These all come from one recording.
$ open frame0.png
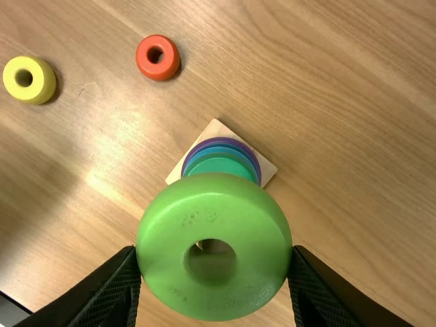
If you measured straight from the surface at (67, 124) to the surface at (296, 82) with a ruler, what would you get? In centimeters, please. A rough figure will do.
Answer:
25 cm
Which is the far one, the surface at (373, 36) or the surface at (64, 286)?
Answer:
The surface at (64, 286)
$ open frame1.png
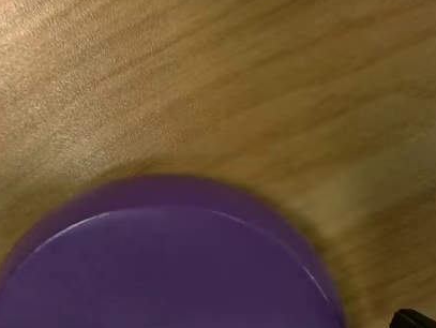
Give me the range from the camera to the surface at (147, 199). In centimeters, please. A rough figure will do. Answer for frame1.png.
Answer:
8 cm
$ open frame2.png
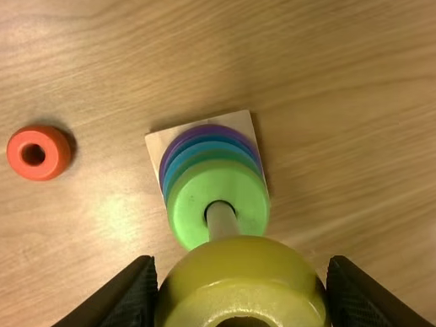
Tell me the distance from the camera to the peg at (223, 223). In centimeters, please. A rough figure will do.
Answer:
14 cm
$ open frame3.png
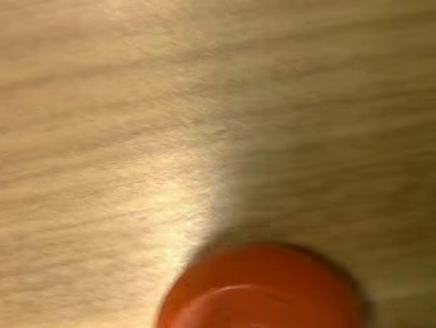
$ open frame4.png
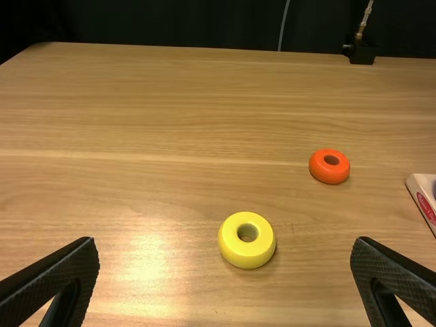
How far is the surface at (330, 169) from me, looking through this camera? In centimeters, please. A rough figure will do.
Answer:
28 cm
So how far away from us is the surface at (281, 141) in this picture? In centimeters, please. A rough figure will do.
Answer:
34 cm
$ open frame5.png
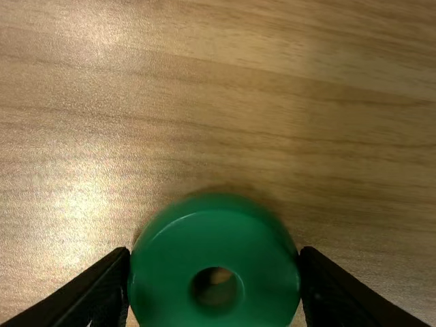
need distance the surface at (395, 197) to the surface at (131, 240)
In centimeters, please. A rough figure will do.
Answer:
10 cm
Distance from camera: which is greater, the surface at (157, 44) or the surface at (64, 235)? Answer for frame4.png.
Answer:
The surface at (157, 44)
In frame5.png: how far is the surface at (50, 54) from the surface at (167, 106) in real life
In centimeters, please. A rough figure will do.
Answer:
4 cm
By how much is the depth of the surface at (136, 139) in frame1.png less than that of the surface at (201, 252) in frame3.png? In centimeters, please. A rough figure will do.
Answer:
2 cm
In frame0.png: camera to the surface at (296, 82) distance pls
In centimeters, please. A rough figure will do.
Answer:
28 cm
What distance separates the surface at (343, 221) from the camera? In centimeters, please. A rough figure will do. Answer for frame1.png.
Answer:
10 cm
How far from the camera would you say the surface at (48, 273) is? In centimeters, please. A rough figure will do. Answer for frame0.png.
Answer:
31 cm
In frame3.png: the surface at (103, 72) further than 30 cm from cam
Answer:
No
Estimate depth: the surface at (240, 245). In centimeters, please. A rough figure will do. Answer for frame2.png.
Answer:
9 cm
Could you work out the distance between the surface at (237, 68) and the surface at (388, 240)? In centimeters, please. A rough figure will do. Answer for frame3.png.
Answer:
5 cm
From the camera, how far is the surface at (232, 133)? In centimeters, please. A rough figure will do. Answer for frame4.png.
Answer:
35 cm
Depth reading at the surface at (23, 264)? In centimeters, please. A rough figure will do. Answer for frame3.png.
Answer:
12 cm
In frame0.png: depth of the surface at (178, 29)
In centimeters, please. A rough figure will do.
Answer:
27 cm
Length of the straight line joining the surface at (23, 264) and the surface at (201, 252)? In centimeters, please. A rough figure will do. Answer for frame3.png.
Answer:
4 cm
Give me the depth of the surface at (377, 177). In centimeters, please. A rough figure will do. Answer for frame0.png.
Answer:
29 cm
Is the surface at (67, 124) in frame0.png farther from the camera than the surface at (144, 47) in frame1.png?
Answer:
Yes
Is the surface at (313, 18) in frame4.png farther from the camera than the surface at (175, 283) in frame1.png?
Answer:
Yes
